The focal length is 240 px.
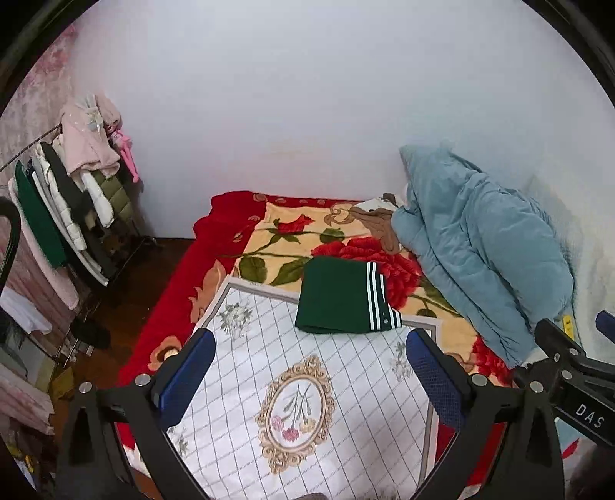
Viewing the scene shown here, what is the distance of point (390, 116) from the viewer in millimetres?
978

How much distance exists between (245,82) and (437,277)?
1.311 m

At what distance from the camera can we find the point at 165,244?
5.557 ft

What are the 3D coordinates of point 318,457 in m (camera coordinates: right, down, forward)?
(0.024, 0.530, 0.467)

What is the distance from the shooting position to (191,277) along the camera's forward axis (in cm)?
90.8

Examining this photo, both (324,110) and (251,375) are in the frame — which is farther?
(324,110)

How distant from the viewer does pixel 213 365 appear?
661 millimetres

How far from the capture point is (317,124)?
1.066m

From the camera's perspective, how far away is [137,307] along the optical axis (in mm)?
1290

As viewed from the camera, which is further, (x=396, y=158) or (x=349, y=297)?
(x=396, y=158)

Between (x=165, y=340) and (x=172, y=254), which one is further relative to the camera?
(x=172, y=254)

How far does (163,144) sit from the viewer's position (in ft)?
3.827

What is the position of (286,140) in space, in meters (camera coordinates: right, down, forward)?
(-0.122, -0.652, 1.145)

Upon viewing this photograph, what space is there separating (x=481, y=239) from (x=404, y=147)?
0.634 metres

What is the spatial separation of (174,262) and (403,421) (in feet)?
5.612

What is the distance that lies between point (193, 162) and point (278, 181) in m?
0.578

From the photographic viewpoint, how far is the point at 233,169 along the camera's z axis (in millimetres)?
1288
